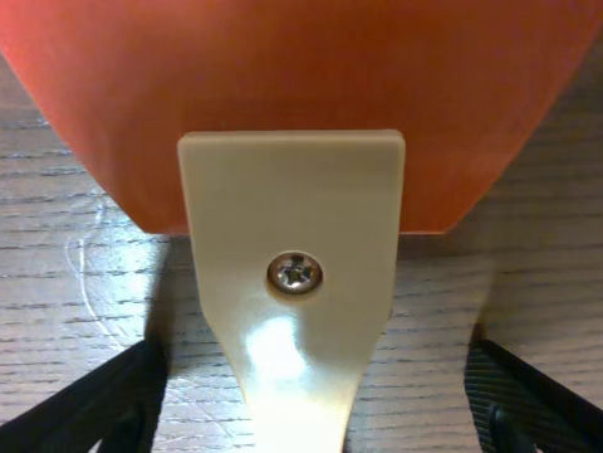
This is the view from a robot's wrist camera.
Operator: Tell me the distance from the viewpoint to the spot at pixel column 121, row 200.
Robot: 0.067 meters
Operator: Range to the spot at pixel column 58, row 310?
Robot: 0.094 meters
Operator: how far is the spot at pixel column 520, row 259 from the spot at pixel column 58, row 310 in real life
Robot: 0.102 meters
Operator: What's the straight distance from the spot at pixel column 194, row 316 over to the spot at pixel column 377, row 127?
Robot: 0.060 meters
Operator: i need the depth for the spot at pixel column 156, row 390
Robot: 0.094 meters
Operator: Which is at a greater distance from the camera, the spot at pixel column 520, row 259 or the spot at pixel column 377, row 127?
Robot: The spot at pixel column 520, row 259
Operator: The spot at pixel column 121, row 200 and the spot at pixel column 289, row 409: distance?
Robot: 0.051 meters
